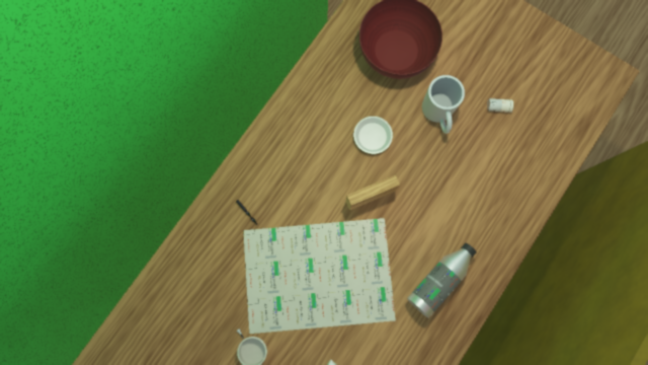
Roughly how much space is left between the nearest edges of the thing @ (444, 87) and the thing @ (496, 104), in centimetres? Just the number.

7.3

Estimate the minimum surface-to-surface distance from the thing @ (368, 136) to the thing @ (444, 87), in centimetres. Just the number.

8.2

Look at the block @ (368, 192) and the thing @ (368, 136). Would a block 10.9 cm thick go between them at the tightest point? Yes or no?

No.

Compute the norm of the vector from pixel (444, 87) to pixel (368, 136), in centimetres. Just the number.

19.3

